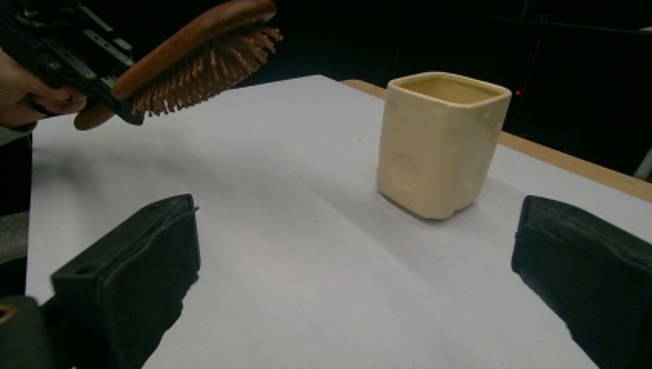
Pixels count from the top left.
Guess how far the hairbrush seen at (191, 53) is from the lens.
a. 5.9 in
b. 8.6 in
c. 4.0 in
b
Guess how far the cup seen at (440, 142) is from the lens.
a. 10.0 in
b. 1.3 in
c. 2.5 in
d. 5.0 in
a
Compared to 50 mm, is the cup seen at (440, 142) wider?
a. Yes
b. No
a
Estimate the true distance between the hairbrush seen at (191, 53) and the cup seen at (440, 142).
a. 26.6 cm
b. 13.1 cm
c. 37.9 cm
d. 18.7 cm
d
